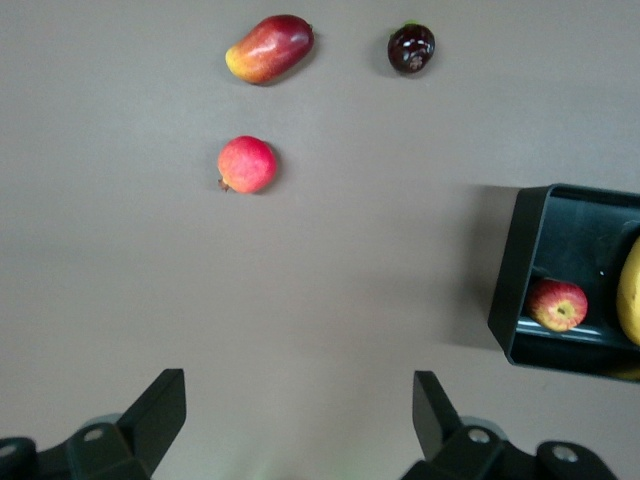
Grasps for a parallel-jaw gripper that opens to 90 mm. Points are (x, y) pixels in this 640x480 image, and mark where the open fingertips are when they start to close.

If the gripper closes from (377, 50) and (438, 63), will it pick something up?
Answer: Yes

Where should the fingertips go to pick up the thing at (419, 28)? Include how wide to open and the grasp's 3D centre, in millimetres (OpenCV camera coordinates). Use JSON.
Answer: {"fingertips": [[382, 36], [434, 66]], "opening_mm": 80, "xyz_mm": [114, -258, 516]}

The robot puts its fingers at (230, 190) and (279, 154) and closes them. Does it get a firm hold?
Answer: Yes

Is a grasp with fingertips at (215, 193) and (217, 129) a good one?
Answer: No

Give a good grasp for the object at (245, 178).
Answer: [[248, 197], [249, 131]]

